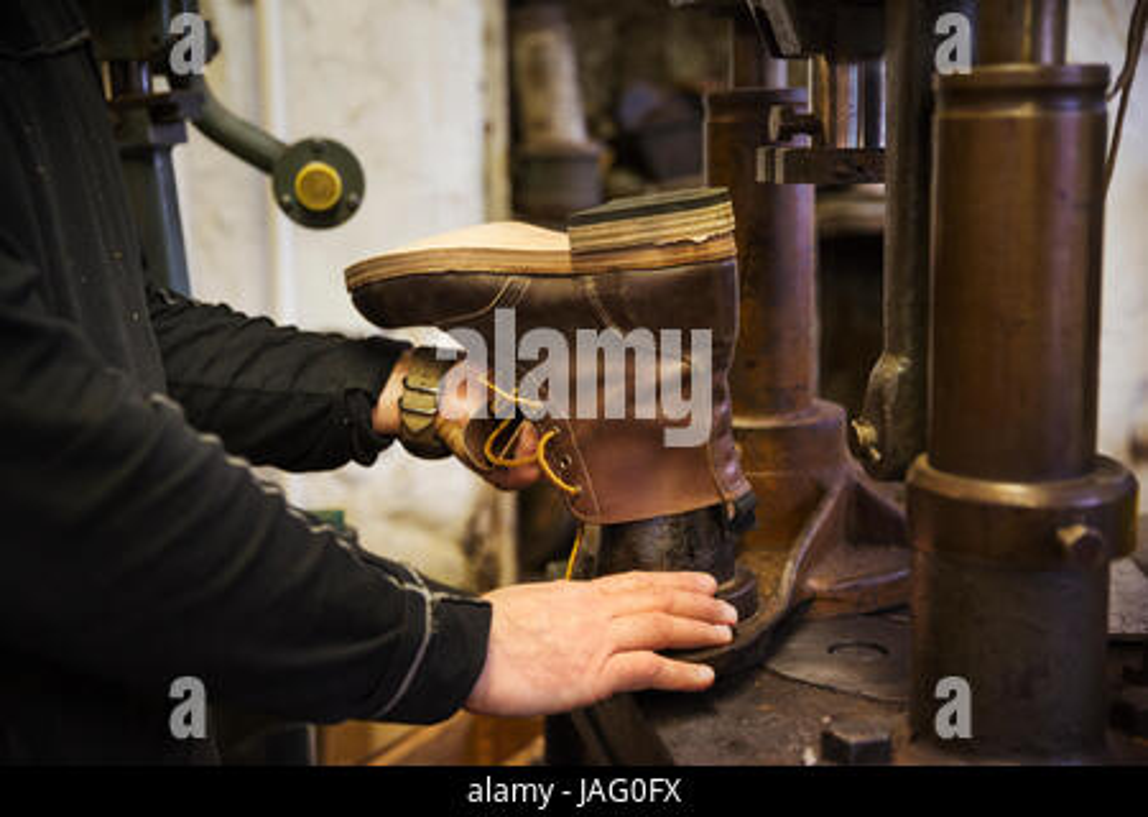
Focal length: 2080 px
### How far away from the viewer does the metal bolt seen at (x=858, y=741) sit? (Unit: m)
1.35 m.

### How far away from the viewer does the boot sole seen at (x=585, y=241) sit? (Unit: m)
1.50 m.

### How far away from the viewer does the brown leather boot seen at (x=598, y=302) sit? (Unit: m)
1.51 m.

### How far away from the viewer does the point at (x=975, y=488) sit? (Unit: m)
1.31 m.

### How far away from the viewer does the point at (x=1008, y=603) sit? (Unit: m)
1.32 m.

### How far away from the viewer does the point at (x=978, y=407) sit? (Unit: m)
1.30 m.

### Based on this photo, what's the distance between the metal bolt seen at (x=858, y=741) and the brown leather boot seen at (x=598, y=302)? (Unit: m)
0.37 m.

### Checking: how far is the point at (x=31, y=432) from my camera right now? (Unit: m)
1.26 m.

